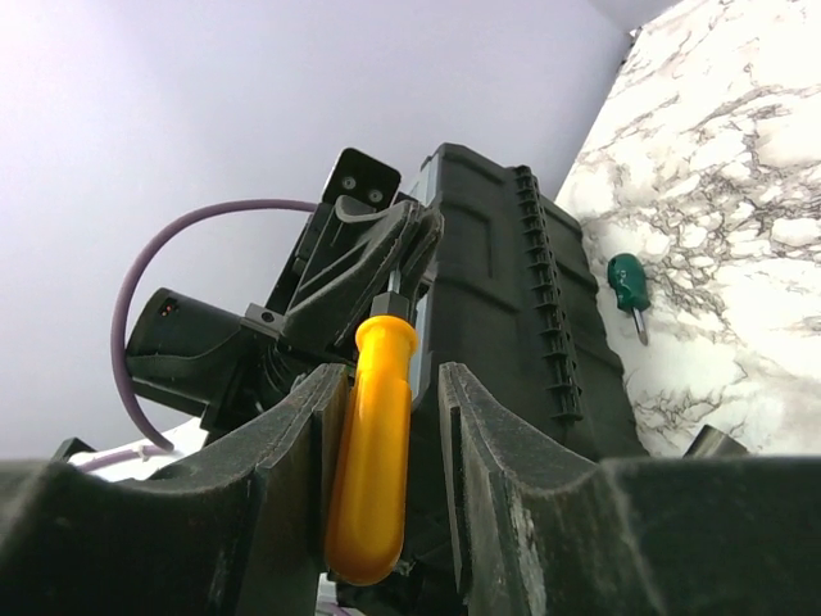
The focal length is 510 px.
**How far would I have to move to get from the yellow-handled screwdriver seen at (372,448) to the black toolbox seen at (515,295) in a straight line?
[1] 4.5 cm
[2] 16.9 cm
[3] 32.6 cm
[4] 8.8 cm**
[3]

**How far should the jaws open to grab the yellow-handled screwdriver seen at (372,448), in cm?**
1.5 cm.

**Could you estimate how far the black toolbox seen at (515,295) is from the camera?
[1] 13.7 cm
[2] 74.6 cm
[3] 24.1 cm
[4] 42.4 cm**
[4]

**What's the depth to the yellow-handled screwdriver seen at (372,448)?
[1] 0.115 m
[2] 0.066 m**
[1]

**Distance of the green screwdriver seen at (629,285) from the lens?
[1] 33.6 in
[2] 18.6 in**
[2]

